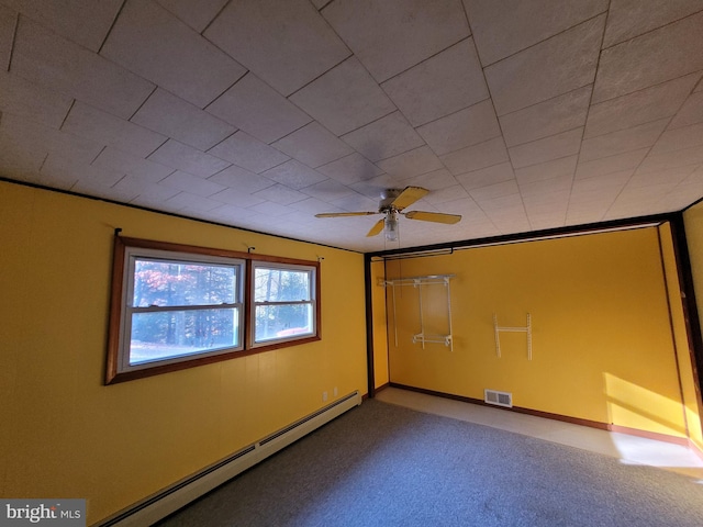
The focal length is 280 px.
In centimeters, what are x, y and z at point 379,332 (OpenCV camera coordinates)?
(53, 131, 530)

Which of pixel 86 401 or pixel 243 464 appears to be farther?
pixel 243 464

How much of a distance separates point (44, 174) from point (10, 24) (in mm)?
1382

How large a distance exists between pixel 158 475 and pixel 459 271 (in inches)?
176

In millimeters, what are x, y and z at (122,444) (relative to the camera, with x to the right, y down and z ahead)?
(-1804, 1423, 2193)

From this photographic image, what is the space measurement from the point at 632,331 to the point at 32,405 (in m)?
5.81

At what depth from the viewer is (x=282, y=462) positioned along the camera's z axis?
9.93ft

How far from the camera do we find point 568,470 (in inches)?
110

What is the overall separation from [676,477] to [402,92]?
423cm

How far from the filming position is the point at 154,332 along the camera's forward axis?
247 centimetres

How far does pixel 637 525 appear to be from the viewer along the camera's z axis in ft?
7.02

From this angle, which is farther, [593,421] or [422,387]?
[422,387]

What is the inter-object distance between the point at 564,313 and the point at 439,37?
4218 mm

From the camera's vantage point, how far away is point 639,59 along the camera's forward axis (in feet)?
3.24

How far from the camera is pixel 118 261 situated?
2242mm

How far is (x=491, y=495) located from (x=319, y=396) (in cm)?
225

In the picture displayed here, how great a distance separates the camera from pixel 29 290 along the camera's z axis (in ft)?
6.15

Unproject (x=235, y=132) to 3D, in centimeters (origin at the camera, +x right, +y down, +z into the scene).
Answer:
(-57, -64, 136)

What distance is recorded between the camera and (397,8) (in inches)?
31.3

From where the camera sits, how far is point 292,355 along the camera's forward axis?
3.62m

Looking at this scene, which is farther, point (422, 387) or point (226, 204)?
point (422, 387)

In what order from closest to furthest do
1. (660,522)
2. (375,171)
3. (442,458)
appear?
(375,171), (660,522), (442,458)

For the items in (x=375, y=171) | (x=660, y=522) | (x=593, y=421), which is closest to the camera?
(x=375, y=171)
